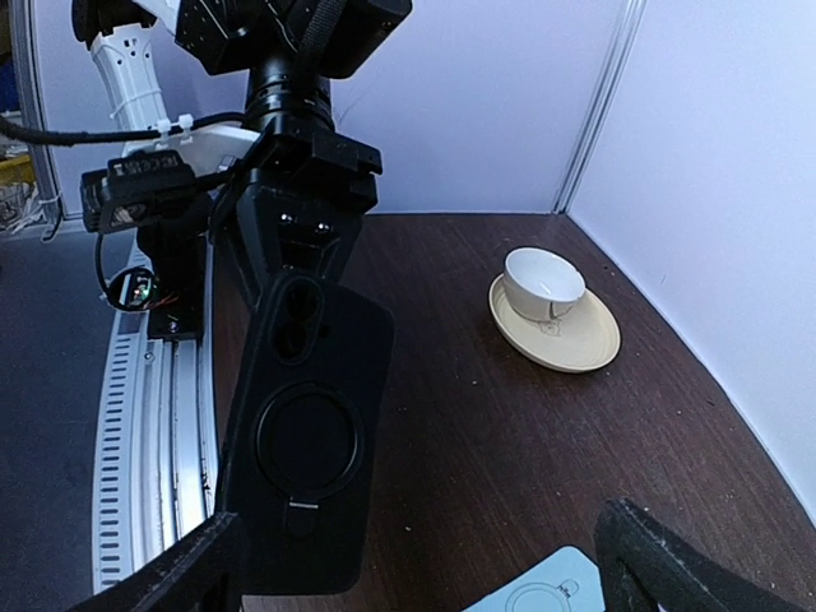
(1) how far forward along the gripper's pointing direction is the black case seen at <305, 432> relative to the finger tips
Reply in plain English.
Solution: Only counting the approach direction, the black case seen at <305, 432> is forward of the fingertip plane by 0.082 metres.
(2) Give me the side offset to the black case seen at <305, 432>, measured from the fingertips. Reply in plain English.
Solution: With respect to the gripper tips, the lateral displacement of the black case seen at <305, 432> is 0.050 metres left.
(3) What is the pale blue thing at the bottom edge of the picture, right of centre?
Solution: It looks like a pale blue phone case with a ring outline on it.
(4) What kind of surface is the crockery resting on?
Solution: It is resting on a dark brown surface with a wood-grain look.
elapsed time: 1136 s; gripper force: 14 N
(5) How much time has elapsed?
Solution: The elapsed time is 1136 s.
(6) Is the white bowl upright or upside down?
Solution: Upright, tilted slightly
